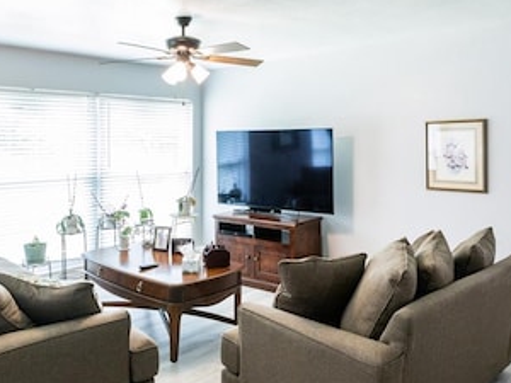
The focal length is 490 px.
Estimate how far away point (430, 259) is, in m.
2.332
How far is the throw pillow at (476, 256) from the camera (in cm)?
263.7
